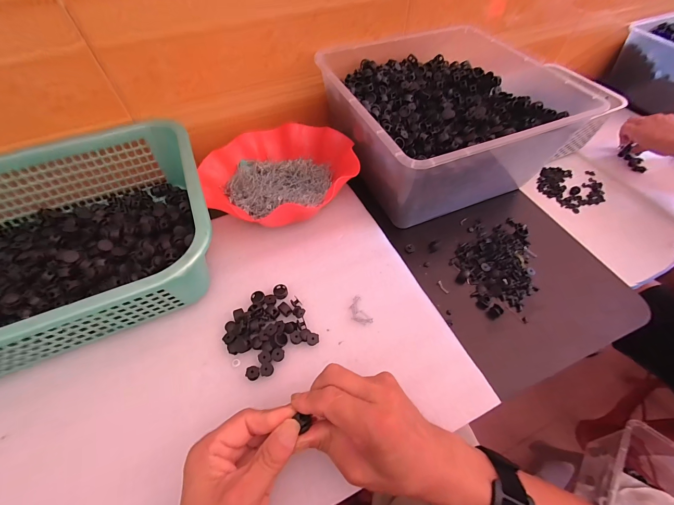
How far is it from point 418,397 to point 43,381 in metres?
0.408

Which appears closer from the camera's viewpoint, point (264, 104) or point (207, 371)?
point (207, 371)

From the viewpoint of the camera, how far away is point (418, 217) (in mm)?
415

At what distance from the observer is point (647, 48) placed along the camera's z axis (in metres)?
0.767

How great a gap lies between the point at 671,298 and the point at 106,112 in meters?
1.153

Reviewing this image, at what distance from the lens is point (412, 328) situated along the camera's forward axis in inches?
13.44

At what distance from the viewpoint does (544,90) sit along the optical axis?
444 mm

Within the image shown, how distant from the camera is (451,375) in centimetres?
31.3

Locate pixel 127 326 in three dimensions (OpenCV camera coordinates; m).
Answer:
(-0.236, 0.084, 0.337)

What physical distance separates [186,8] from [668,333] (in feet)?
3.719

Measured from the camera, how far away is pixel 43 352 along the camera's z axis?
0.308m

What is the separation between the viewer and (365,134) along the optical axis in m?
0.402

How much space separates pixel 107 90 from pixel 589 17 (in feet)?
3.381

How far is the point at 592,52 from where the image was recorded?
780 mm

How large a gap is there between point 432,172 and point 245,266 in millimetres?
259

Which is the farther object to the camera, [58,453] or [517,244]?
[517,244]

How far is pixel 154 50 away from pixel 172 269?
31.4cm

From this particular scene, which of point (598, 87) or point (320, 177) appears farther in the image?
point (598, 87)

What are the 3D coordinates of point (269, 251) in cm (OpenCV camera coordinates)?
(-9.1, -0.1, 40.0)

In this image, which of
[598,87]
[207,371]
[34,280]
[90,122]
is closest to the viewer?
[207,371]

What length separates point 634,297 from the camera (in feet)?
1.233

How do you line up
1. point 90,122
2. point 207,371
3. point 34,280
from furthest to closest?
point 90,122, point 34,280, point 207,371

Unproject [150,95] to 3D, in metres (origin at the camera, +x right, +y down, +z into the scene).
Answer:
(-0.263, -0.223, 0.421)
